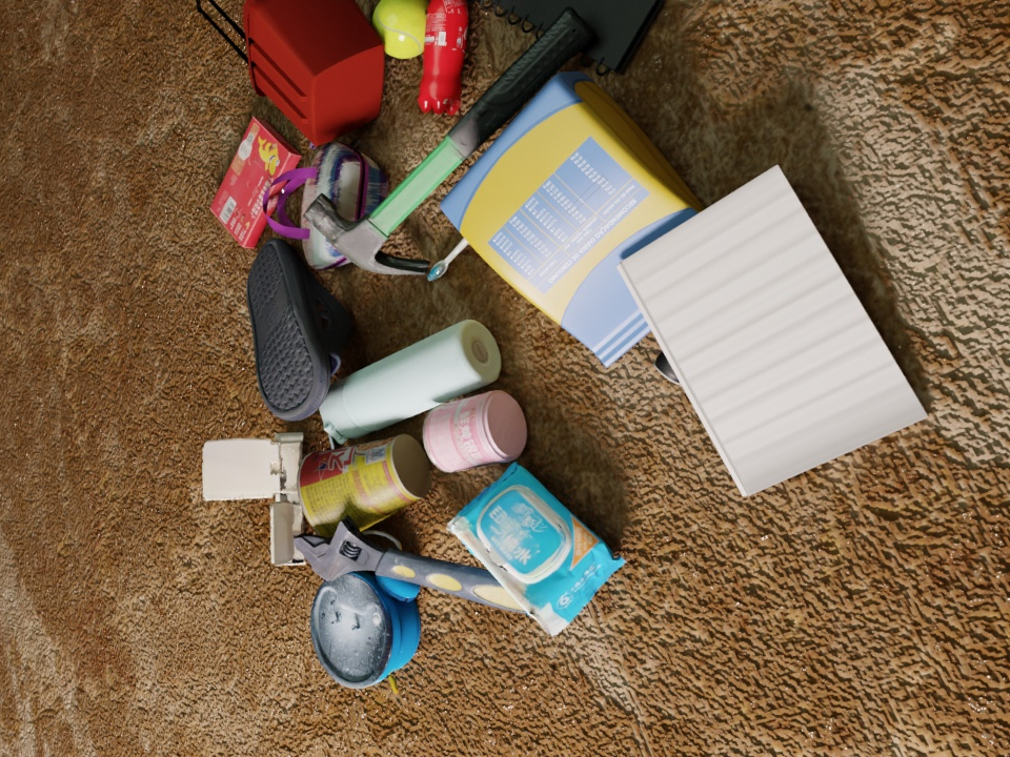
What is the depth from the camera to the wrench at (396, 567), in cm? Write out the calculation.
Opposite edges: (295, 549), (500, 584)
Real size parallel to the image plane ≈ 19.9 cm
Size in the image = √((500 − 295)² + (584 − 549)²) = 208 px
Focal length ≈ 970 px
Distance = focal length × real size / size in the image = 970 × 19.9 / 208 = 92.8 cm
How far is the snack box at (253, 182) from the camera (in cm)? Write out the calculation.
Opposite edges: (279, 134), (230, 233)
Real size parallel to the image plane ≈ 13.4 cm
Size in the image = √((279 − 230)² + (233 − 134)²) = 110 px
Distance = focal length × real size / size in the image = 970 × 13.4 / 110 = 118.2 cm
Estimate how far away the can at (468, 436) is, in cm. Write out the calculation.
Opposite edges: (423, 441), (526, 422)
Real size parallel to the image plane ≈ 9.9 cm
Size in the image = √((526 − 423)² + (441 − 422)²) = 105 px
Distance = focal length × real size / size in the image = 970 × 9.9 / 105 = 91.5 cm
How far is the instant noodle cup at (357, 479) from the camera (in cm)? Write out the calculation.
Opposite edges: (300, 497), (430, 470)
Real size parallel to the image plane ≈ 13.5 cm
Size in the image = √((430 − 300)² + (497 − 470)²) = 133 px
Distance = focal length × real size / size in the image = 970 × 13.5 / 133 = 98.5 cm
